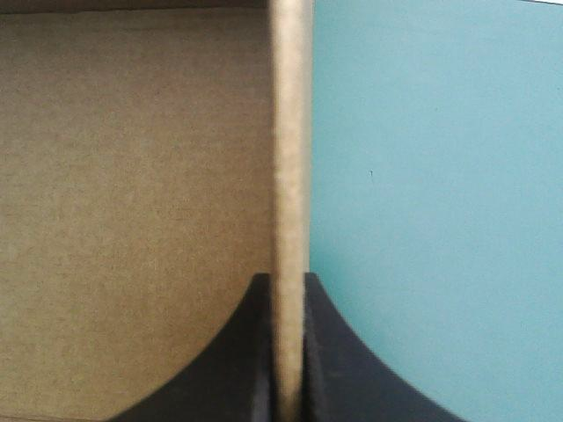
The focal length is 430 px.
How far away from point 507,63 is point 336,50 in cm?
16.4

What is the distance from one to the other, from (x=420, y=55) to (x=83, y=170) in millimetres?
359

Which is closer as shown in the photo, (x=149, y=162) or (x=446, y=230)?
(x=149, y=162)

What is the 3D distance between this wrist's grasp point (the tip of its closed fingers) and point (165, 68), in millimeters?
108

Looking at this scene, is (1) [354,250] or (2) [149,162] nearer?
(2) [149,162]

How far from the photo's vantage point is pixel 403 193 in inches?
15.53

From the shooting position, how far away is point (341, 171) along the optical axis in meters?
0.410

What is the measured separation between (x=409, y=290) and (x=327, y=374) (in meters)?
0.316

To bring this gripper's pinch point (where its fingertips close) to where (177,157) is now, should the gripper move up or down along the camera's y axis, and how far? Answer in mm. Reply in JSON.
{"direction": "up", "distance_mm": 46}

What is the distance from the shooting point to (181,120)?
6.94 inches

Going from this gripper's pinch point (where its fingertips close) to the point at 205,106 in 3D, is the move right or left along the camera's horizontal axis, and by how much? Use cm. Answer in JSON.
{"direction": "left", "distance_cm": 3.2}

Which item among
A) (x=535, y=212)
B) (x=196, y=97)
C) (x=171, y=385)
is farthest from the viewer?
(x=535, y=212)

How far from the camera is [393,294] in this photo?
14.52 inches

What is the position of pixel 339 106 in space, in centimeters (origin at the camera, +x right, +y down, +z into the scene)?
(5.8, -8.3, 43.1)

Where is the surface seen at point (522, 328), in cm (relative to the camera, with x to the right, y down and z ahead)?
(19.1, 10.9, 34.7)

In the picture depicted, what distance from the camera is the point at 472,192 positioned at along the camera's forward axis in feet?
1.266

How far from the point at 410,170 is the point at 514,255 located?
11.0cm

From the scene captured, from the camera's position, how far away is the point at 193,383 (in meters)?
0.069

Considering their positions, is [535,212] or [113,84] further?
[535,212]

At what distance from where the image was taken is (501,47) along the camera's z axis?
1.394 feet

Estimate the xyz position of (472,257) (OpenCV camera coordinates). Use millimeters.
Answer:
(162, 56, 369)

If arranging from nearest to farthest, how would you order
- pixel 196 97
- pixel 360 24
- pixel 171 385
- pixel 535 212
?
1. pixel 171 385
2. pixel 196 97
3. pixel 535 212
4. pixel 360 24

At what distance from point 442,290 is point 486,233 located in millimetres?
63

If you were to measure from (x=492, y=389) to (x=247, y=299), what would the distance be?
31.7 centimetres

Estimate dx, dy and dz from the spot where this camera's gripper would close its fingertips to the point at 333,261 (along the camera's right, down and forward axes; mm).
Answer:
(46, 31, 262)

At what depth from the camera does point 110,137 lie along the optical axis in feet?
0.593

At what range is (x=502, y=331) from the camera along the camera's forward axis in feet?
1.143
